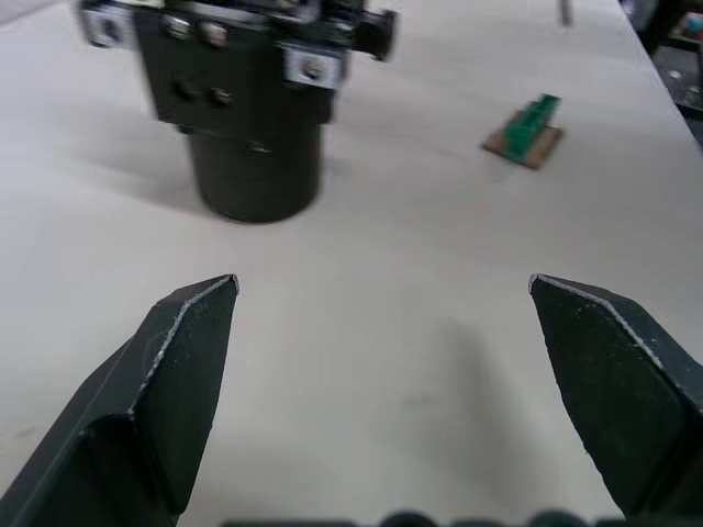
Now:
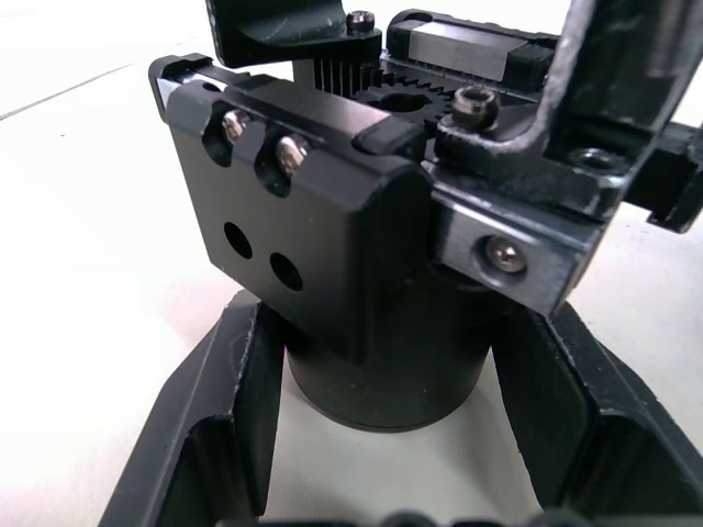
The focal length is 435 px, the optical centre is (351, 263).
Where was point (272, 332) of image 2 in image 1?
[200, 151]
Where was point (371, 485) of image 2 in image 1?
[264, 245]
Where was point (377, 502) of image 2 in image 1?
[267, 251]
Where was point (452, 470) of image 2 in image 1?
[310, 236]
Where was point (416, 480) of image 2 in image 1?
[290, 241]
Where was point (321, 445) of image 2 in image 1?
[235, 230]
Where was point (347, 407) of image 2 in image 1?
[246, 198]
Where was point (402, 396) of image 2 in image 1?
[275, 185]
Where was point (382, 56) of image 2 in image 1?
out of view
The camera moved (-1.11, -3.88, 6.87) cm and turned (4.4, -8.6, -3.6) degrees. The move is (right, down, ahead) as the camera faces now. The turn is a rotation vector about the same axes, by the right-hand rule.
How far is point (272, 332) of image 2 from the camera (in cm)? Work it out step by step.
Same point in image 1: (200, 151)
Lens distortion: small
Corrected for the turn = (200, 151) rotated by (-4.4, 8.6, 3.6) degrees = (278, 183)
Disparity in y = 183 - 332 = -149 px
Pixels from centre = 183 - 263 = -80 px
Depth = (focal length * move down - pixels from centre * move ahead) / disparity = (435 * (-3.88) - (-80) * 6.87) / (-149) = (-1687.8 - (-549.6)) / (-149) = -1138.2 / (-149) = 7.6 cm
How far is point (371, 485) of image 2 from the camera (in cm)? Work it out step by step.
Same point in image 1: (264, 245)
Lens distortion: small
Corrected for the turn = (264, 245) rotated by (-4.4, 8.6, 3.6) degrees = (331, 275)
Disparity in y = 275 - 485 = -210 px
Pixels from centre = 275 - 263 = 12 px
Depth = (focal length * move down - pixels from centre * move ahead) / disparity = (435 * (-3.88) - 12 * 6.87) / (-210) = (-1687.8 - 82.44) / (-210) = -1770.24 / (-210) = 8.4 cm
